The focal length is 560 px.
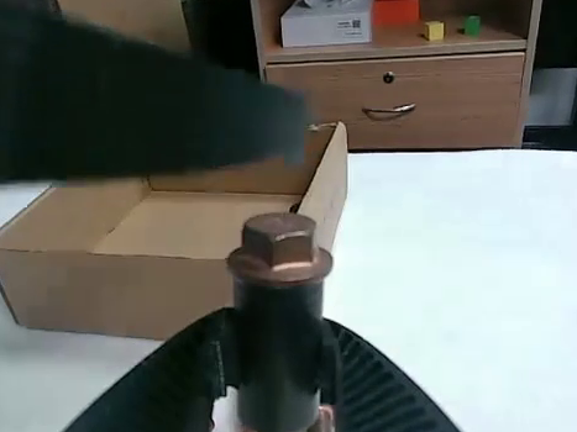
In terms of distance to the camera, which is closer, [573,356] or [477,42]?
[573,356]

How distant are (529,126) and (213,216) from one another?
5.777ft

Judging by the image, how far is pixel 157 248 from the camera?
1.133 feet

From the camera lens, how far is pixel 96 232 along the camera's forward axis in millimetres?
351

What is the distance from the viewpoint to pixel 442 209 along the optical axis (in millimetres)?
357

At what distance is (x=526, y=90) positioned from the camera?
3.477ft

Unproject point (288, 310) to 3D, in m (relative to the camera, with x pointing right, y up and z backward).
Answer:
(0.000, -0.020, -0.117)

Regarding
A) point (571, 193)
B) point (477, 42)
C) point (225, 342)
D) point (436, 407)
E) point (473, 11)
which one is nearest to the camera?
point (436, 407)

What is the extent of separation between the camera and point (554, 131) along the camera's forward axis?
1.849m

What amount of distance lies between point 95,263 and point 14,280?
0.050 m

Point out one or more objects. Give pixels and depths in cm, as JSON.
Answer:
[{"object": "counter", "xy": [530, 322], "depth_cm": 25.8}, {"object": "copper bolt", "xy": [279, 249], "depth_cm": 11.6}, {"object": "cardboard box", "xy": [74, 289], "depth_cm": 26.5}, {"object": "black sleeve", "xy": [277, 364], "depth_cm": 12.1}]

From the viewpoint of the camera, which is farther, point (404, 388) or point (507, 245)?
point (507, 245)

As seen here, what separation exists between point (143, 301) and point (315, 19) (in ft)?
3.260

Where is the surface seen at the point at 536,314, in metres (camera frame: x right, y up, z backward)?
(0.118, -0.047, -0.263)

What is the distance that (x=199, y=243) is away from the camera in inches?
13.64

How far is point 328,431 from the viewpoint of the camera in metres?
0.202

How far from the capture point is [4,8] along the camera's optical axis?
76mm

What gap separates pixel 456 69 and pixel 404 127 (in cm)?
15.0
